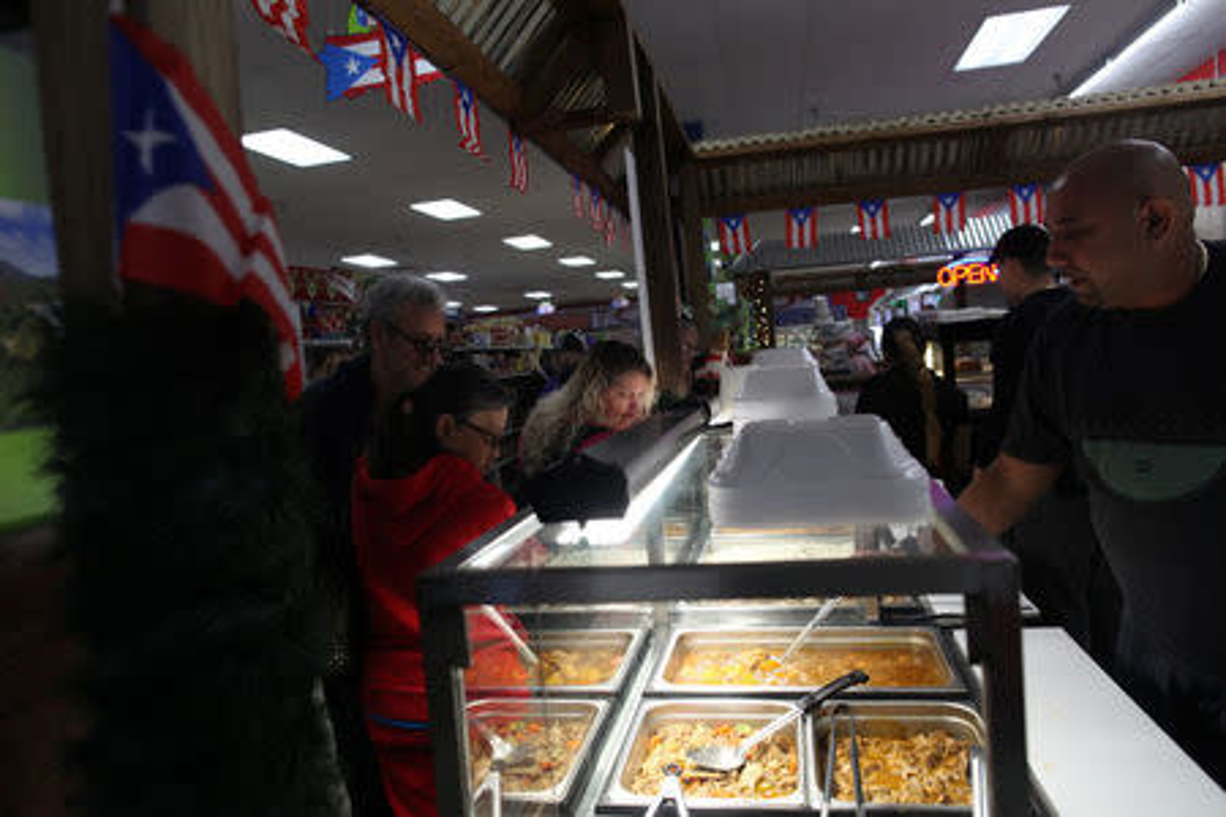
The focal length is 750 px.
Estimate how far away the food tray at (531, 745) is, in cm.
134.6
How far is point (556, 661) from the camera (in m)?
1.477
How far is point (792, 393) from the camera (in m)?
2.074
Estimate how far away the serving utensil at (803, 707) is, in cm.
153.3
